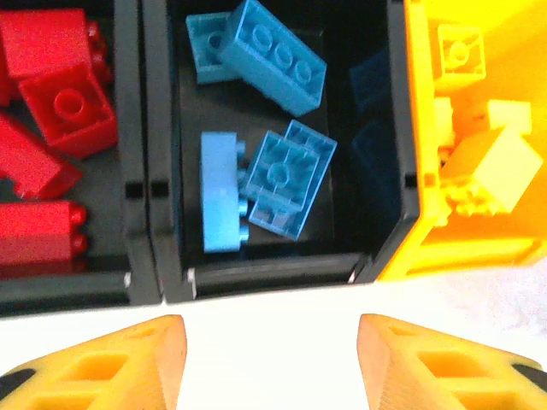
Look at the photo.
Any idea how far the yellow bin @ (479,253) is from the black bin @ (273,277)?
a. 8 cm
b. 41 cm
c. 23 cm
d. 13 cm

d

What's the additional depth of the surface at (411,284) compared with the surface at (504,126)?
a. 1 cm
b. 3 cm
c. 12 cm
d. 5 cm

d

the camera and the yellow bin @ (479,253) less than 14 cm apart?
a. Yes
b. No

b

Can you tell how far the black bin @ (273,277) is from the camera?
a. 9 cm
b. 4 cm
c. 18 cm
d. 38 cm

c

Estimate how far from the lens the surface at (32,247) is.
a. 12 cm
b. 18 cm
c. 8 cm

b

